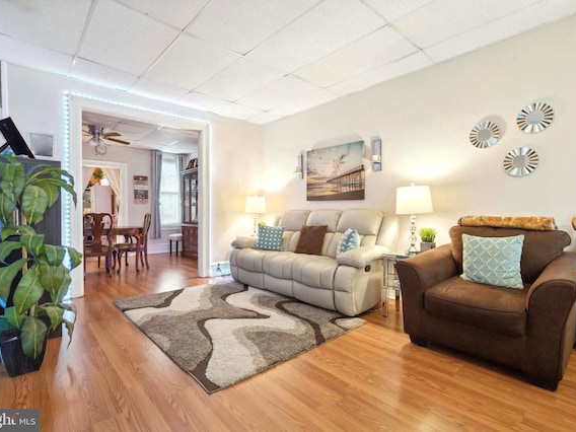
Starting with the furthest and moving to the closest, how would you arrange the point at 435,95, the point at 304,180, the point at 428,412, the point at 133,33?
the point at 304,180 → the point at 435,95 → the point at 133,33 → the point at 428,412

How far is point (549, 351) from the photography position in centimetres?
172

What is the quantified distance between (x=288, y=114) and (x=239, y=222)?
6.35 feet

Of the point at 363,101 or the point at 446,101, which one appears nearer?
the point at 446,101

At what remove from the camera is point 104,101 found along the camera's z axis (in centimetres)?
383

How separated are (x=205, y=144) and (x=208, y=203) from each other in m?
0.90

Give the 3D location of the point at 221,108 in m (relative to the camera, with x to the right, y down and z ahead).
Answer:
(-0.98, -1.61, 4.52)

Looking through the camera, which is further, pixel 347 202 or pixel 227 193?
pixel 227 193

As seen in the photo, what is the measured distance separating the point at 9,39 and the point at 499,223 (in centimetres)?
461

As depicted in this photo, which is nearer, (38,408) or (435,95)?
(38,408)

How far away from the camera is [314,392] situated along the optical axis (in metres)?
1.75

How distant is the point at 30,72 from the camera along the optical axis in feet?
11.1

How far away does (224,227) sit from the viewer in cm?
492

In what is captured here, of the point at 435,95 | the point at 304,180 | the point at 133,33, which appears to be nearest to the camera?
the point at 133,33

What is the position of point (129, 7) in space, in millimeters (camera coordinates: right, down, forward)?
(-1195, -1574, 2311)

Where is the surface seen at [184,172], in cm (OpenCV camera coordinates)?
(-240, -100, 706)

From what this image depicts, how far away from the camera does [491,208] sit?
9.22 ft

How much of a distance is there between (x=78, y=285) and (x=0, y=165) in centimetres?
226

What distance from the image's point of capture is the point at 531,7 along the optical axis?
226 cm

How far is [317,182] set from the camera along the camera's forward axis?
4.41 meters

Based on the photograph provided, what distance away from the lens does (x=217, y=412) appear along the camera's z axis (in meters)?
1.59

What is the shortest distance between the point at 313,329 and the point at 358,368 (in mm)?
671

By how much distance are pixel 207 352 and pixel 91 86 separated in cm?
347
